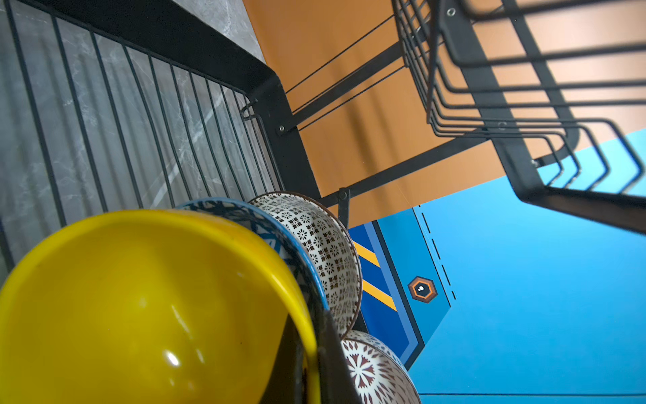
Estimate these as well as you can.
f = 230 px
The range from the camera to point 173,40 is 20.9 cm.
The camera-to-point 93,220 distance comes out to 6.8 cm.
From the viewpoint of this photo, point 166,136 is 20.0 cm away.
